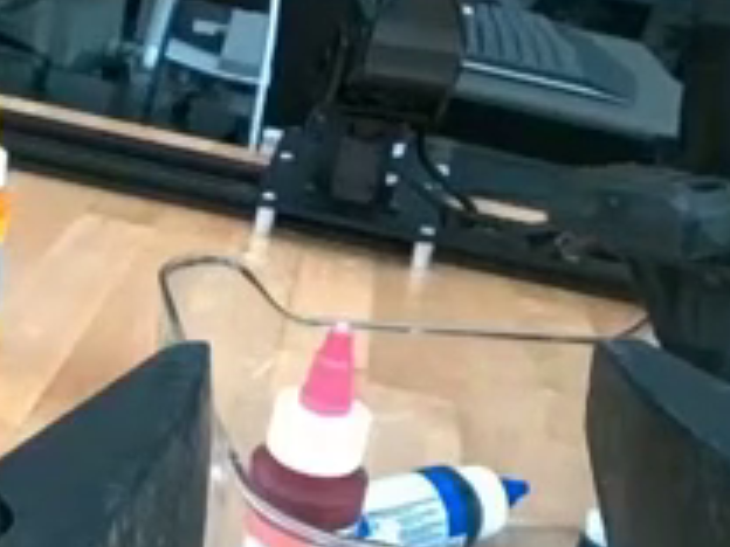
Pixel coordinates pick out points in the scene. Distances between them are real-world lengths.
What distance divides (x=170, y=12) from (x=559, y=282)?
57.2 centimetres

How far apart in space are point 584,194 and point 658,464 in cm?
27.8

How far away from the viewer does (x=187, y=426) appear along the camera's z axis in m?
0.09

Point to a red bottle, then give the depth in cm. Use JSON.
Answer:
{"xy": [303, 506], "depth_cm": 31.0}

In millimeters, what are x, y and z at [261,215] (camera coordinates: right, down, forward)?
(-70, -39, 760)

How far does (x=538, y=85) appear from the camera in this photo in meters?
1.09

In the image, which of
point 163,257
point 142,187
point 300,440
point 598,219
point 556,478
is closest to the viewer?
point 300,440

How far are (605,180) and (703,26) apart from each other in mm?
72

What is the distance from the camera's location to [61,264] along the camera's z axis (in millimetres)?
625

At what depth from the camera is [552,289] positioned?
2.515ft

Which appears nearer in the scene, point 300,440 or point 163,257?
point 300,440

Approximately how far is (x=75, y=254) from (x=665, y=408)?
58.7cm

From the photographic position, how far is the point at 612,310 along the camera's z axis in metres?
0.76

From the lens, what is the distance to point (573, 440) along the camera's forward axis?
56.1 centimetres

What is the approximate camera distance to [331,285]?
2.247 ft

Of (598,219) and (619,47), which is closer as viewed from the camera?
(598,219)

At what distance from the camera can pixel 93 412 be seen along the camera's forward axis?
0.09 metres

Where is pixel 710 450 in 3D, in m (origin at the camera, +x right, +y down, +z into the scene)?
(0.025, 0.013, 0.083)
